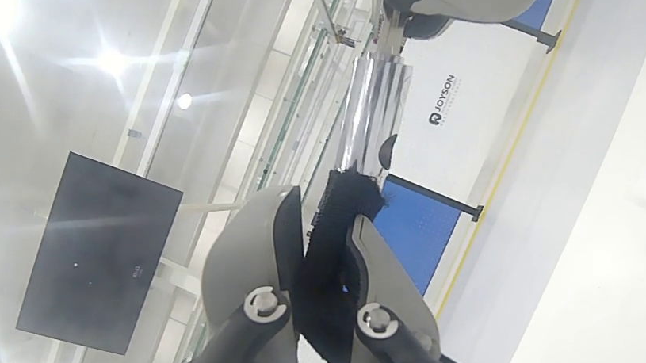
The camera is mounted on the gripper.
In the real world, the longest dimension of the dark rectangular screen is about 1.49m.
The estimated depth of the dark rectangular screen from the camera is 3.06m.
